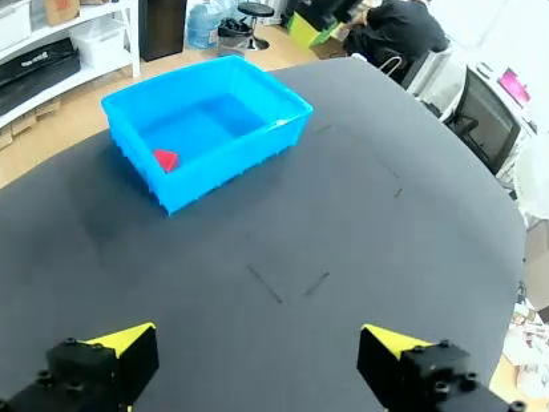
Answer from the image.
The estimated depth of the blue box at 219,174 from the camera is 31.5 cm.
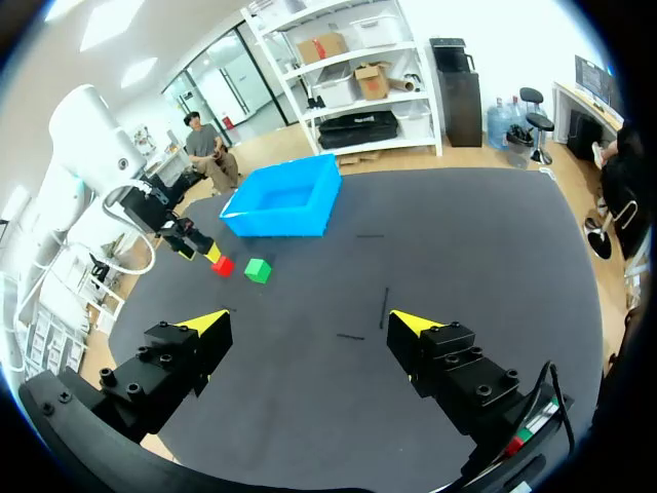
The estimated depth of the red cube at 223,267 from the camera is 40.1 cm.
